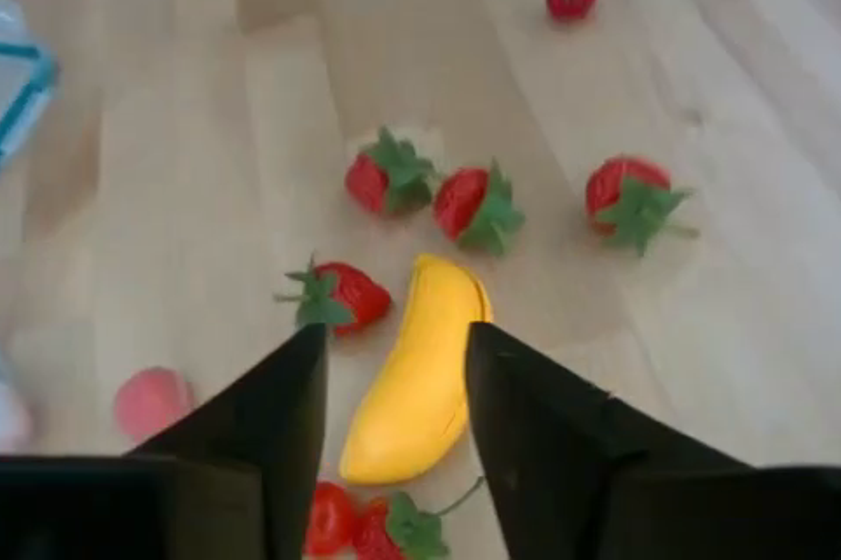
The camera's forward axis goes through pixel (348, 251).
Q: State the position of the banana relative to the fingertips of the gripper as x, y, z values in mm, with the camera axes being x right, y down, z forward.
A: (11, 38, 86)
